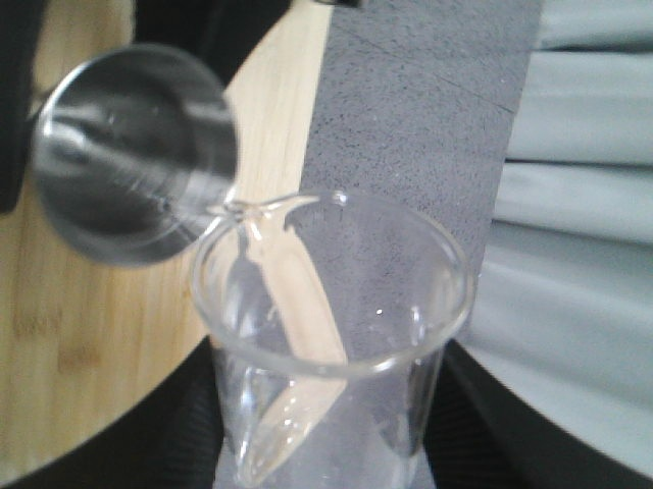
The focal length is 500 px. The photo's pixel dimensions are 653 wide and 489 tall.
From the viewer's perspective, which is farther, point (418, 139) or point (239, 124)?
point (418, 139)

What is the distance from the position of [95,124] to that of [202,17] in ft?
0.122

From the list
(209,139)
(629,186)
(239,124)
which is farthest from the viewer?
(629,186)

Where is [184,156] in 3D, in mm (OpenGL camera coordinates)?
(-37, 20, -128)

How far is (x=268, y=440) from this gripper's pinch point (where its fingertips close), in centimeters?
2.3

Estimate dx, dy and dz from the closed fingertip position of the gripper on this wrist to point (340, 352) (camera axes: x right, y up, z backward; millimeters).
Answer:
(2, -3, -27)

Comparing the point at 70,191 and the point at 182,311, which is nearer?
the point at 70,191

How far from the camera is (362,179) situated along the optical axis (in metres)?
0.396

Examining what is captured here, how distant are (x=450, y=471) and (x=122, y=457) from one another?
5.9 centimetres

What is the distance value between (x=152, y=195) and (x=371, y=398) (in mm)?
74

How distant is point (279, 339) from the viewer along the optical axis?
0.145 meters

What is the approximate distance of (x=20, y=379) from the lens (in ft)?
0.762

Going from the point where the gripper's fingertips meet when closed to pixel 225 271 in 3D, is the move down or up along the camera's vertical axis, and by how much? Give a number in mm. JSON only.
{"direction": "up", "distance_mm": 20}

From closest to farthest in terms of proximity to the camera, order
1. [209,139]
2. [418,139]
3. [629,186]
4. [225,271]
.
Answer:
[209,139] < [225,271] < [418,139] < [629,186]

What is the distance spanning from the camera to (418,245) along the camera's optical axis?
406mm

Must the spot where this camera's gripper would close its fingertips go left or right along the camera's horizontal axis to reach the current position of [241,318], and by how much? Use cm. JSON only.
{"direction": "left", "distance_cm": 2.8}

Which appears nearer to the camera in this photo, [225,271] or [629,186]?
[225,271]

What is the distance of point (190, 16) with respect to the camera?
12.8 cm

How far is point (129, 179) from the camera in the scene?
0.126 metres

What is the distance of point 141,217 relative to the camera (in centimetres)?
12.4

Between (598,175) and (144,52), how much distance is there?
50.2cm

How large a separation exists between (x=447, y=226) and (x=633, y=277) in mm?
177

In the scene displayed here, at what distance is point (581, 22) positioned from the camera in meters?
0.508

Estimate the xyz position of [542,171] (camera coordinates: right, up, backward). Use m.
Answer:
(0.226, 0.067, -0.537)

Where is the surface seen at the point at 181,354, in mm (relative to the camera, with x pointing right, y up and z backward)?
(-86, -70, -290)

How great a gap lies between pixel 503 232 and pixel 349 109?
28.5cm

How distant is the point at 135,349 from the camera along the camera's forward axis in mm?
270
